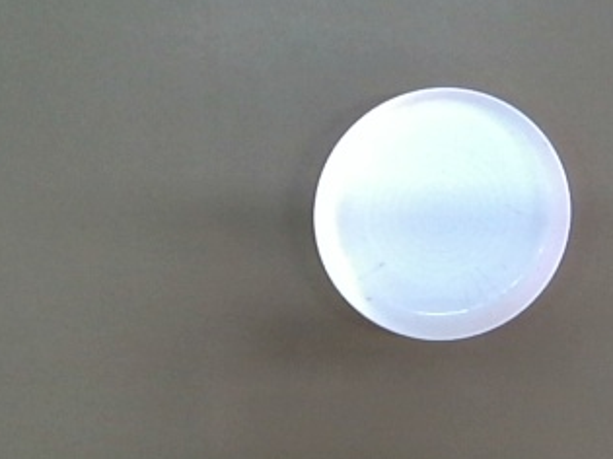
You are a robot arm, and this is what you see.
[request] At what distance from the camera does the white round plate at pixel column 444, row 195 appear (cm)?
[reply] 55.5 centimetres or so.
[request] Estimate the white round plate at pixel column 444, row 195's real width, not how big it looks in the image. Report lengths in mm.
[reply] I'd estimate 185 millimetres.
